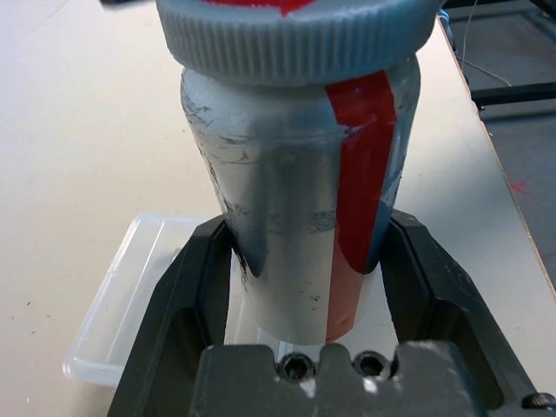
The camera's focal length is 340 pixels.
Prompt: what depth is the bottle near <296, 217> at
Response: 9 centimetres from the camera.

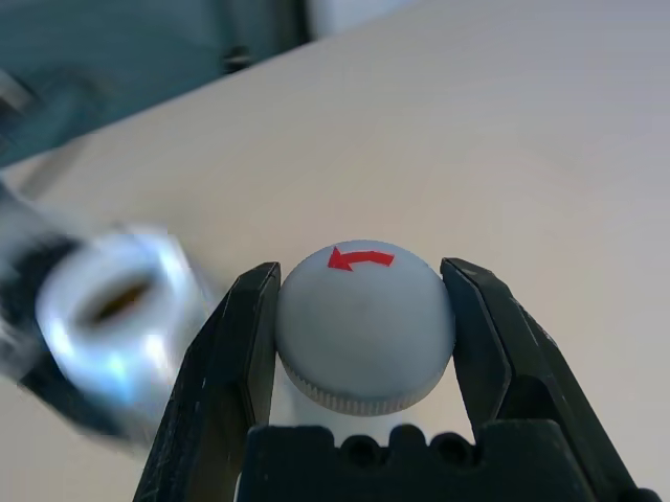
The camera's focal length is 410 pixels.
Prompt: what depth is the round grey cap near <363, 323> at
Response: 11 centimetres from the camera.

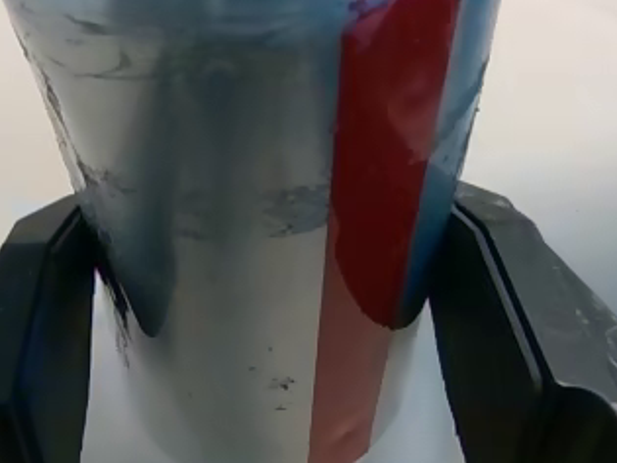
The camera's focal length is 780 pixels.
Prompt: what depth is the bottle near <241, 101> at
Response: 7 centimetres from the camera.

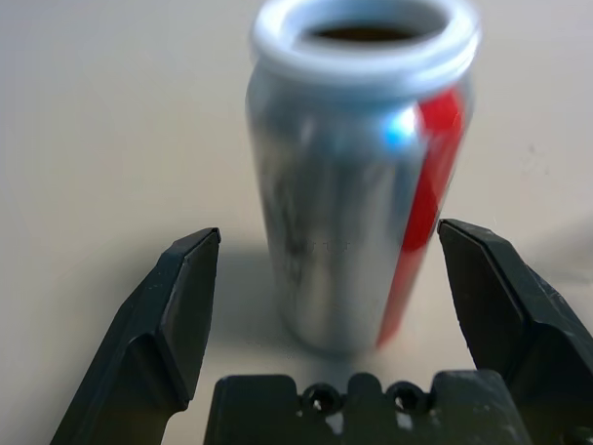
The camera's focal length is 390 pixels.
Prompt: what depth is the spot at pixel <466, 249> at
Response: 10 centimetres from the camera.

